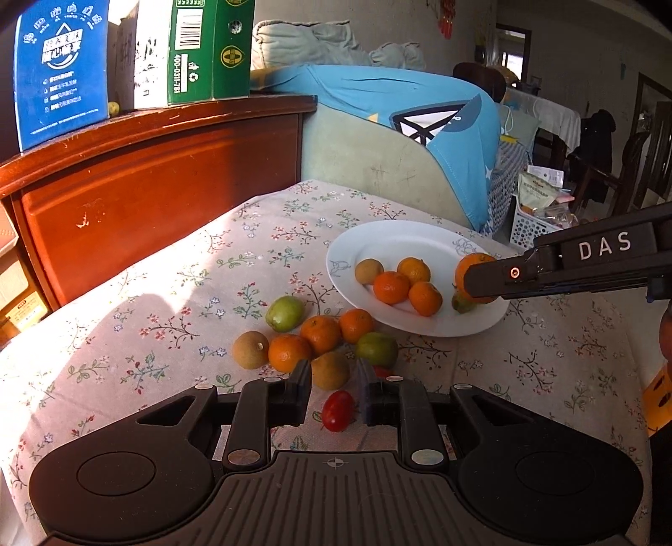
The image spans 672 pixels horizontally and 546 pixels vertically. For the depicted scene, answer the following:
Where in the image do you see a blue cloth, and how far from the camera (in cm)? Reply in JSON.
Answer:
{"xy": [420, 105], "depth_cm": 37.9}

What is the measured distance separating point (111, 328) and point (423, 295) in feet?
0.950

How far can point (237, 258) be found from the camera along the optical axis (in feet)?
1.132

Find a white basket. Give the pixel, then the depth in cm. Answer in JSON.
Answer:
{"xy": [529, 227], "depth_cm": 108.5}

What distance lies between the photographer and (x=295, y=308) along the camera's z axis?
0.258 metres

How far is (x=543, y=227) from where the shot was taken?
103.8 centimetres

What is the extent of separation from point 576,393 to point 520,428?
0.238 m

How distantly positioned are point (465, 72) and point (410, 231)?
75.62 inches

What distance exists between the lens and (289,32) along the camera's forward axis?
0.567 m

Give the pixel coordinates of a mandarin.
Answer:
(469, 262)

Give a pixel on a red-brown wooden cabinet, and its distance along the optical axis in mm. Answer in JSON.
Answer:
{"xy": [147, 168], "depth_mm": 292}

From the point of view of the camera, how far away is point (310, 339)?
0.234 metres

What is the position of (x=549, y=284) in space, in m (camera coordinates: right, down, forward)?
(0.078, -0.002, 0.097)

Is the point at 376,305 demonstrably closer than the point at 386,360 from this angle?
No

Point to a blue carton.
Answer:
(59, 71)

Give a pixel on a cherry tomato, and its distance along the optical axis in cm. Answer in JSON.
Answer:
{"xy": [338, 409], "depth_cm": 18.4}

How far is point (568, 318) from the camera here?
0.969ft

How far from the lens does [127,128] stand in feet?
0.776

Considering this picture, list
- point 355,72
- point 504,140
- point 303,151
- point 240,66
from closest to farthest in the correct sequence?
point 240,66 < point 355,72 < point 303,151 < point 504,140

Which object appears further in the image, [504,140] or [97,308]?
[504,140]

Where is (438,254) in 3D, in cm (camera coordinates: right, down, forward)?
(12.4, -4.3, 36.8)

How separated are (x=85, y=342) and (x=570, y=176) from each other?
2.756m

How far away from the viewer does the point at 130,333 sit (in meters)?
0.238
